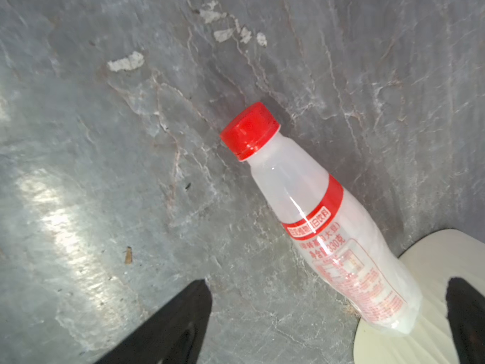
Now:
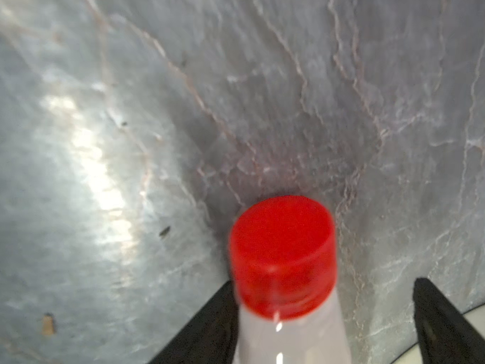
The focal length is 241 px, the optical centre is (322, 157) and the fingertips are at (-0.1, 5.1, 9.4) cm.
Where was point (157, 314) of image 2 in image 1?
[187, 247]
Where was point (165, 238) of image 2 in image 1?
[188, 190]
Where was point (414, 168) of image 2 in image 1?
[319, 134]
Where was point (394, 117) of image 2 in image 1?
[296, 106]
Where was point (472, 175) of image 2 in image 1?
[359, 134]
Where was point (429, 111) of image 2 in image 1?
[314, 101]
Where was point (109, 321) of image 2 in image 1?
[160, 253]
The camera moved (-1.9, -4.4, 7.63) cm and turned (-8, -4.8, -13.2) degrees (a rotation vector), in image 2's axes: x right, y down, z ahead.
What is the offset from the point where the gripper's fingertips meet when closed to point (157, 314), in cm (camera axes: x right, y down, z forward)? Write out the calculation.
In image 1: (187, 247)
Lens distortion: small
With the camera's turn undone = (187, 247) rotated by (8, 4.8, 13.2) degrees = (204, 180)
Shift in y = 180 - 314 = -134 px
Pixels from centre = 180 - 157 = 23 px
Depth = (focal length * move down - pixels from centre * move ahead) / shift = (241 * (-4.4) - 23 * 7.63) / (-134) = (-1060.4 - 175.49) / (-134) = -1235.89 / (-134) = 9.2 cm
Right of the camera: about -6.4 cm
Down from the camera: about 5.7 cm
Offset = (right, down, depth) - fingertips = (-6.4, 5.7, 9.2) - (-0.1, 5.1, 9.4) = (-6.3, 0.6, -0.2) cm
Between the fingers? no
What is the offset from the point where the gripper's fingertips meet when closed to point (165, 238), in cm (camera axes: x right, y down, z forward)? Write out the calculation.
In image 1: (188, 190)
Lens distortion: small
With the camera's turn undone = (188, 190) rotated by (8, 4.8, 13.2) degrees = (213, 128)
Shift in y = 128 - 238 = -110 px
Pixels from centre = 128 - 157 = -29 px
Depth = (focal length * move down - pixels from centre * move ahead) / shift = (241 * (-4.4) - (-29) * 7.63) / (-110) = (-1060.4 - (-221.27)) / (-110) = -839.13 / (-110) = 7.6 cm
Right of the camera: about -5.0 cm
Down from the camera: about 2.4 cm
Offset = (right, down, depth) - fingertips = (-5.0, 2.4, 7.6) - (-0.1, 5.1, 9.4) = (-4.9, -2.7, -1.8) cm
Between the fingers? no
